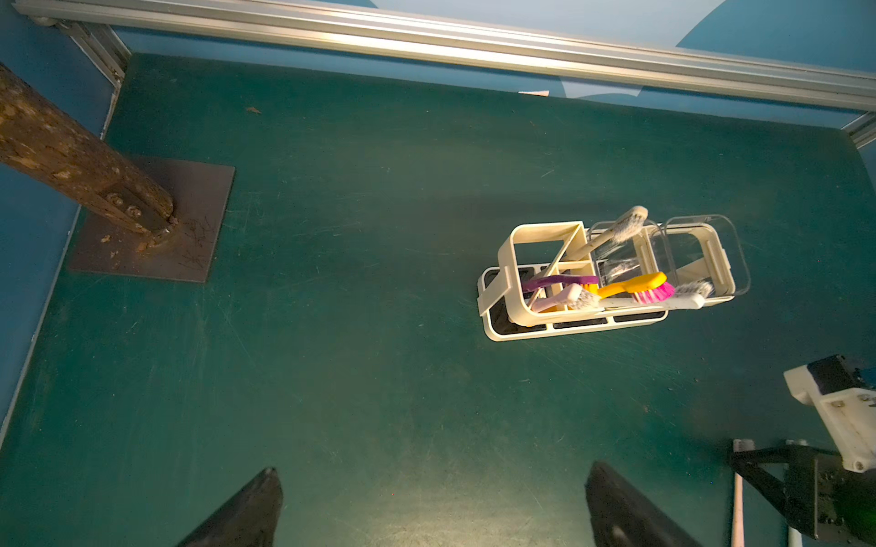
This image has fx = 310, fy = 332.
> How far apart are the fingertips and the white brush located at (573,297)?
Distance is 181 mm.
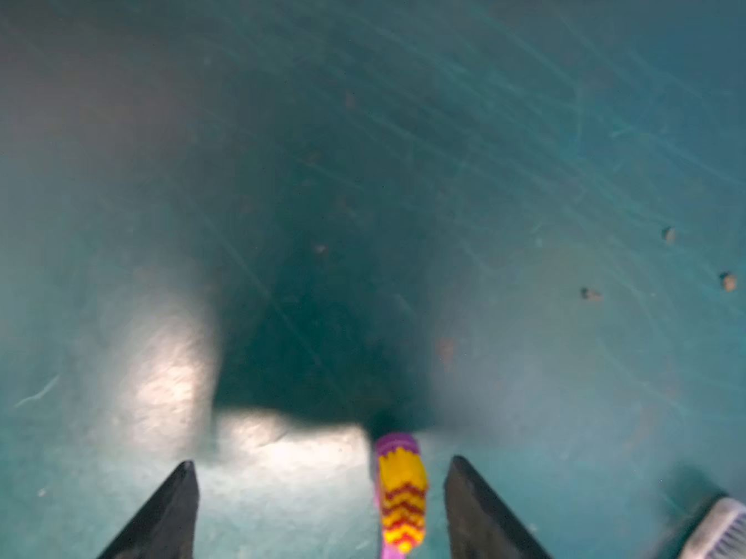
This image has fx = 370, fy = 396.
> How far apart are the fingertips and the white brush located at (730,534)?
Distance is 132 mm.
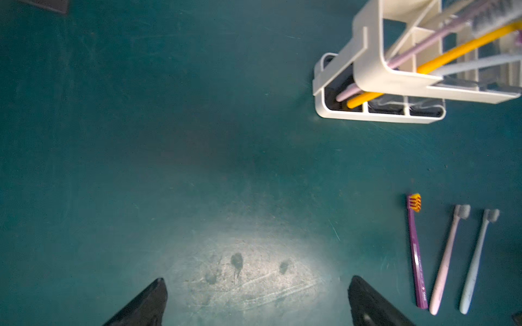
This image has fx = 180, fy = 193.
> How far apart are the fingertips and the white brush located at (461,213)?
Distance is 415 mm.
